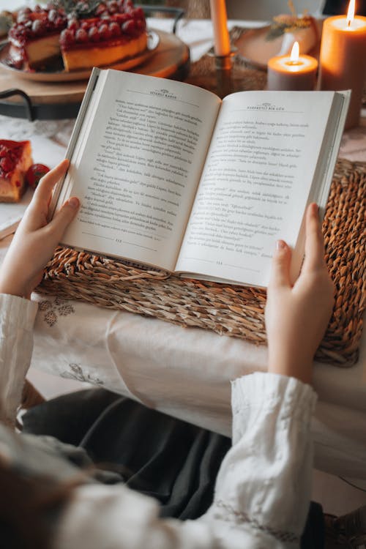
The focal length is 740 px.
Find the distance between the book page at [139, 167] and the camera. (in mm) Just the number.
797
The point at [137, 462] vs the cuff of sleeve at [274, 396]: how much deeper into the scene is the first (mm)? Just the number.
133
quick q: the open book at [198, 174] farther from cam than the burning candle at [292, 71]? (Y/N)
N.
depth of the point at [132, 220]
(in mm) Just the number.
782
If I'm looking through this camera, how far away is the point at [288, 285] (mm)? Just the number.
708
Is the point at [329, 35] in excess of 400 millimetres from the lens? (Y/N)
Y.
Roughly how far is the cuff of sleeve at [274, 396] from the book page at [139, 167] in the actual scene (mm)? Just the number.
293
